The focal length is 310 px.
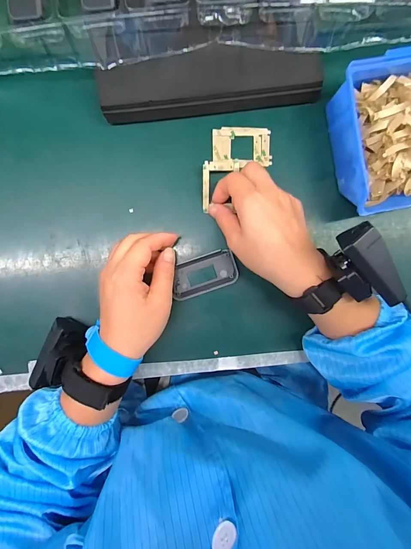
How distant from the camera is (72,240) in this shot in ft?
1.08

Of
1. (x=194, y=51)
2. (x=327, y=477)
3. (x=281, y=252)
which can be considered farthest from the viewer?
(x=194, y=51)

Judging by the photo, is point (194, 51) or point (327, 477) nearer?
point (327, 477)

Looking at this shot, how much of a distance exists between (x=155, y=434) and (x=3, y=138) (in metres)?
0.34

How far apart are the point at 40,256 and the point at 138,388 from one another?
226 millimetres

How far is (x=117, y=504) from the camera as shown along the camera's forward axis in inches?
8.87

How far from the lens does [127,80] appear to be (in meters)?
0.29

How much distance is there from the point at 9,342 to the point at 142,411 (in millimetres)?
165

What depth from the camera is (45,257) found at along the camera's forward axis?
13.10 inches

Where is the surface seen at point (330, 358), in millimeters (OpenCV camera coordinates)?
(126, 84, 311)

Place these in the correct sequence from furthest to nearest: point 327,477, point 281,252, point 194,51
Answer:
point 194,51 → point 281,252 → point 327,477

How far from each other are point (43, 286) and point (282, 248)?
0.823 ft

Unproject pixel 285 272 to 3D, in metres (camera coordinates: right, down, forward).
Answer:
(0.070, -0.002, 0.270)

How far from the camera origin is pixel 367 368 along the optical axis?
28.3 cm

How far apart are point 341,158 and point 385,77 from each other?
0.256 feet

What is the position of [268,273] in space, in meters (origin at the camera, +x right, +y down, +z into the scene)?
(0.057, -0.001, 0.278)

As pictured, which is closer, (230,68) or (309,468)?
(309,468)

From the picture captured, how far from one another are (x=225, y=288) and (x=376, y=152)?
197 mm

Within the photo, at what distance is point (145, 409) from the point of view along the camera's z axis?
35.7 cm

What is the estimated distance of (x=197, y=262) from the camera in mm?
335

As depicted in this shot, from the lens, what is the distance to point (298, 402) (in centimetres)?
34.4

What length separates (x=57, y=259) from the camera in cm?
33.2
